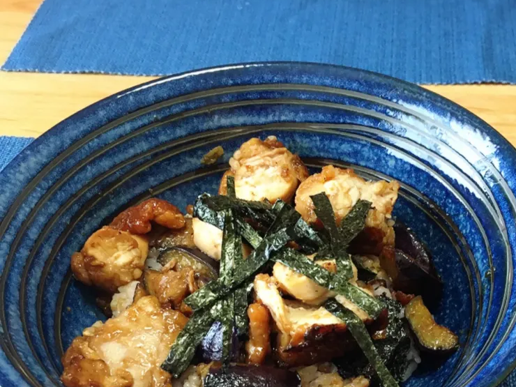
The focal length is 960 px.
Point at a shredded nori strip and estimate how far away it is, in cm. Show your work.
Pixel: (248, 265)
Opposite edges: (194, 308), (296, 215)
Size in pixels = √((296 − 194)² + (308 − 215)²) = 138 px
Physical size ≈ 5.3 cm
Distance = focal length × physical size ÷ size in pixels = 960 × 5.3 ÷ 138 = 36.9 cm
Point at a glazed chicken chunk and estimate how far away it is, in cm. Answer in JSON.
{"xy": [125, 353], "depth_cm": 35.1}
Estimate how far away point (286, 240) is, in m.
0.37
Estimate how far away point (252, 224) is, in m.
0.38
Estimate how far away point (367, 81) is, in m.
0.39
